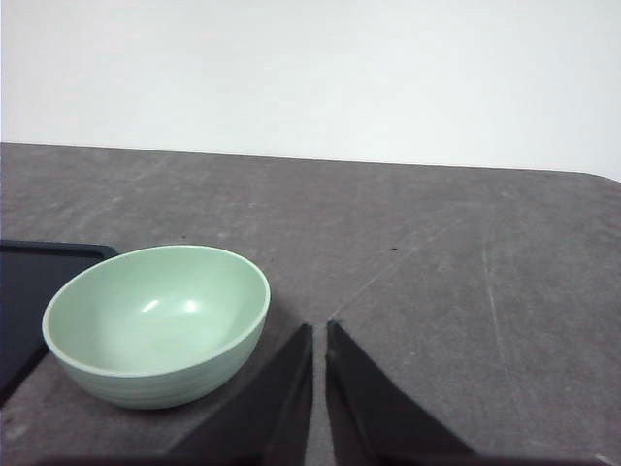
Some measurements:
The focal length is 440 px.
> Distance of the spot at column 8, row 56 from the lens? Answer in mm. Answer in JSON.
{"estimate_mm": 670}
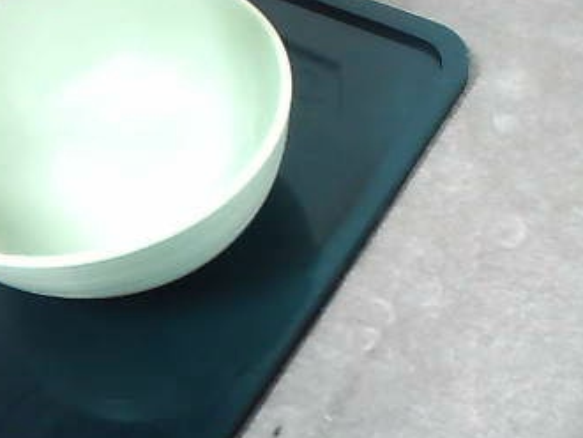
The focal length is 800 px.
> Distance of the spot at column 308, row 249 from the lens? Answer in mm. Answer in JSON.
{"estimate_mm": 301}
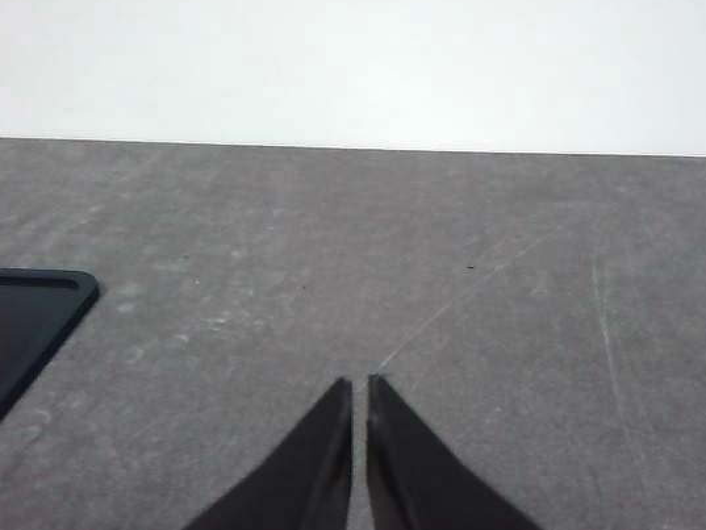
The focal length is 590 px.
> Distance of the spot at column 21, row 351 from the lens? Answer in mm. Answer in JSON.
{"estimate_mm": 360}
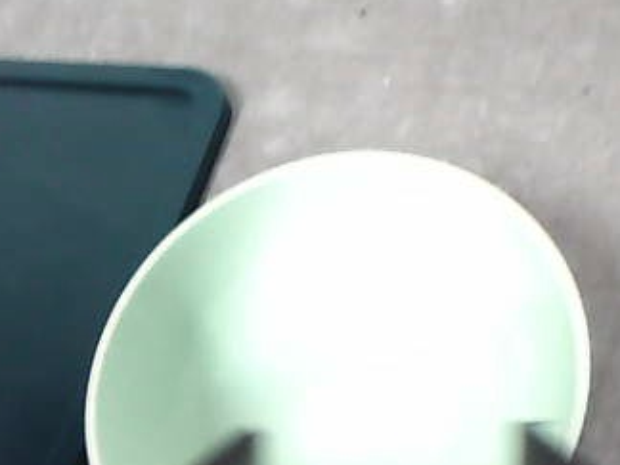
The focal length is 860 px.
> Distance of the spot at column 27, row 16 from the lens? Answer in mm. Answer in JSON.
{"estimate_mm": 435}
